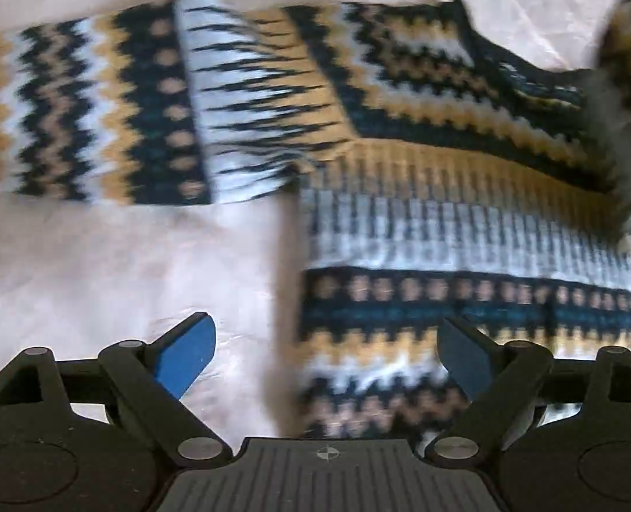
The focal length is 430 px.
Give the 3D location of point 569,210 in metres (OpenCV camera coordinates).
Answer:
(0.188, -0.031, 0.281)

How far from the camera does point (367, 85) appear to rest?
0.262 m

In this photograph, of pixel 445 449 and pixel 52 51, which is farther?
pixel 52 51

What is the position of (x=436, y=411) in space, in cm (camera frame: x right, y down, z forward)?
(5.9, 7.9, 20.0)

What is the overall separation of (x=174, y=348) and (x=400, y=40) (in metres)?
0.273

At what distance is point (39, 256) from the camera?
17.1 cm

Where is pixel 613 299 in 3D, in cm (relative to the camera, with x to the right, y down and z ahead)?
(21.7, 3.7, 26.1)

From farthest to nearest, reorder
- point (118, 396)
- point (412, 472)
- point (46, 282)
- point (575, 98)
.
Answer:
point (575, 98) > point (46, 282) > point (118, 396) > point (412, 472)

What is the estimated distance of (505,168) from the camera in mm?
276

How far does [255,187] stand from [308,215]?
3.1 centimetres

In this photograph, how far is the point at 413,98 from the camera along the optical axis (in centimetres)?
27.0

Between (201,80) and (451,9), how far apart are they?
226 millimetres

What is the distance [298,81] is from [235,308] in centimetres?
13.8

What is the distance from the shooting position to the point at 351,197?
0.752 feet

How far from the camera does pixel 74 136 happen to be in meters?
0.190

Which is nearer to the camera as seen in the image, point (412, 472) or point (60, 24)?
point (412, 472)

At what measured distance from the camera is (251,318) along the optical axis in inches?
7.71

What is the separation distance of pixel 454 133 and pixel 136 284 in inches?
8.51

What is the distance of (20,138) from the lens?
178 millimetres

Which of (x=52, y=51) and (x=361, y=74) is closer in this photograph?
(x=52, y=51)

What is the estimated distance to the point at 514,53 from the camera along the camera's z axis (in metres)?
0.339

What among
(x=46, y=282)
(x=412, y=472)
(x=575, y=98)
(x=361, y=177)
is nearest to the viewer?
(x=412, y=472)

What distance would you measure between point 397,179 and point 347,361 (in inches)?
4.29
